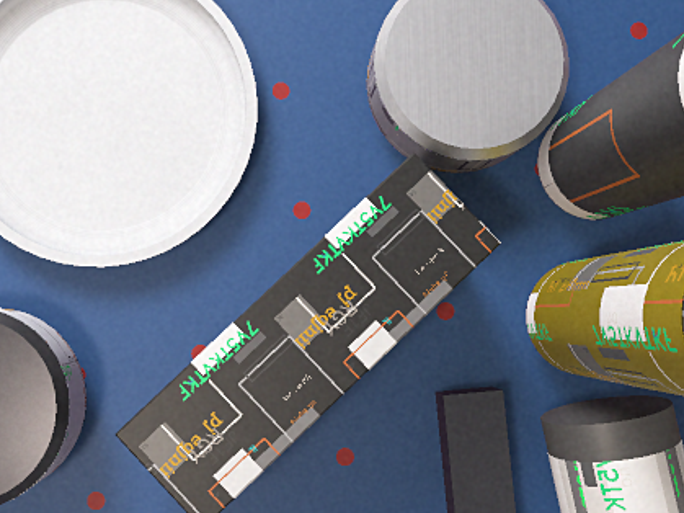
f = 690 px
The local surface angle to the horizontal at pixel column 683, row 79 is 90 deg.
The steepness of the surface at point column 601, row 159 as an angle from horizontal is 90 deg.
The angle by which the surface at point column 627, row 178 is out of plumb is 0 deg.
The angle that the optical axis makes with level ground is 83 deg.
